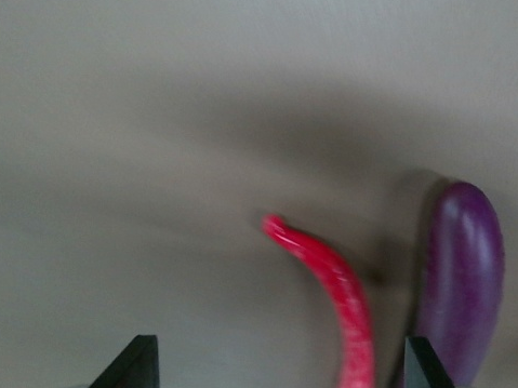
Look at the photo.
Operator: How far off is the long slim glossy purple eggplant from the fingertips in each gripper direction?
Robot: right by 87mm, up by 22mm and forward by 44mm
